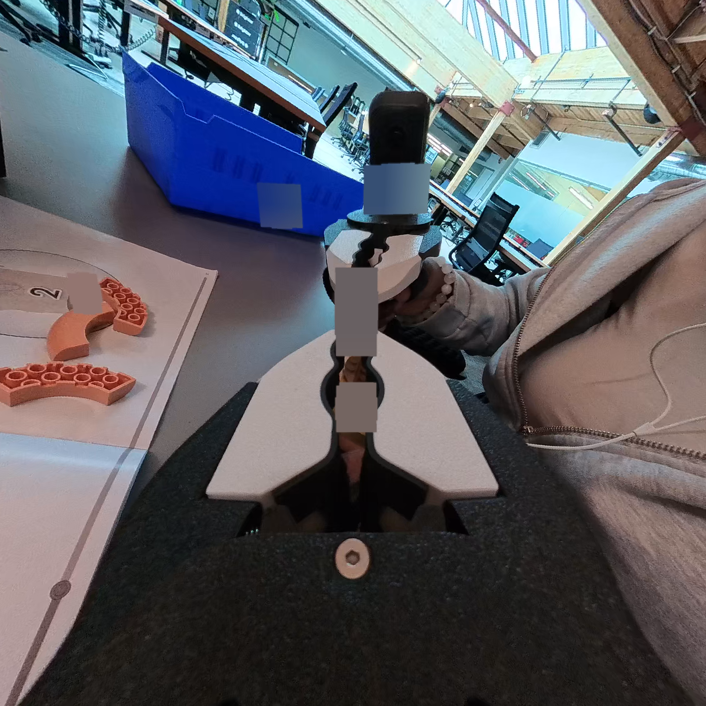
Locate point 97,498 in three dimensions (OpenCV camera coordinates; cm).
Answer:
(-10.2, 5.8, 11.8)

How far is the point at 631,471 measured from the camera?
192mm

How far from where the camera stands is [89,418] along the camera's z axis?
0.493ft

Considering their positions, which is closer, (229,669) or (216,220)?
(229,669)

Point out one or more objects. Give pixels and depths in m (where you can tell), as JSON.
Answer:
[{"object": "grey tabletop", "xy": [76, 160], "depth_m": 0.321}, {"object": "open white instruction booklet", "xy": [57, 496], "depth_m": 0.114}, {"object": "bead bracelet", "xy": [443, 290]}, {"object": "blue plastic bin", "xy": [214, 164], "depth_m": 0.328}, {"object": "grey zip hoodie", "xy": [581, 274], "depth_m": 0.263}]

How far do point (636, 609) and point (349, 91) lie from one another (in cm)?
210.9

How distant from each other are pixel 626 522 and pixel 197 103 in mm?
664

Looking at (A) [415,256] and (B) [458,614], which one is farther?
(A) [415,256]

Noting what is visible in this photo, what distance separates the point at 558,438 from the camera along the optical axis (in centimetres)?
24.2

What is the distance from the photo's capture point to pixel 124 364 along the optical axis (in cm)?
18.1

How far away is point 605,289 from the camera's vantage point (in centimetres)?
24.6

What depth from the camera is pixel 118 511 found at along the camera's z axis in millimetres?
119

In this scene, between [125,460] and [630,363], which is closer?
[125,460]

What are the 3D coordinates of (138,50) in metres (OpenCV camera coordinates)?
(-2.655, -3.749, 3.671)

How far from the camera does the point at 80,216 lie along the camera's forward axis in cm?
26.0

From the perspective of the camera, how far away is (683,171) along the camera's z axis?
413.8cm

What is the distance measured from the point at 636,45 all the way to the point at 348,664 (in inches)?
223.03

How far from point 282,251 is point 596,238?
14.03 inches
